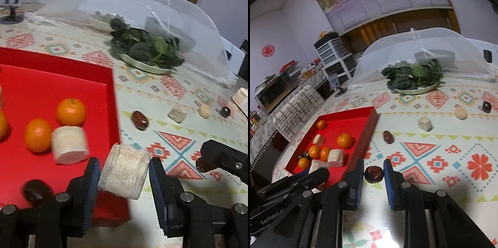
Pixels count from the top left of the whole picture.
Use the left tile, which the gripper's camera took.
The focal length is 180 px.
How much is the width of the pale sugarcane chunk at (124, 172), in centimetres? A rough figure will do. About 3 centimetres across.
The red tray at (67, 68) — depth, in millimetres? 282 millimetres or so.
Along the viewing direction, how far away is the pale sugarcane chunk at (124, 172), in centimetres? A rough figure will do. Close to 11 centimetres.
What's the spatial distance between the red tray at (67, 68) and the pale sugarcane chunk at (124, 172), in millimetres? Roughly 228 millimetres in a straight line.
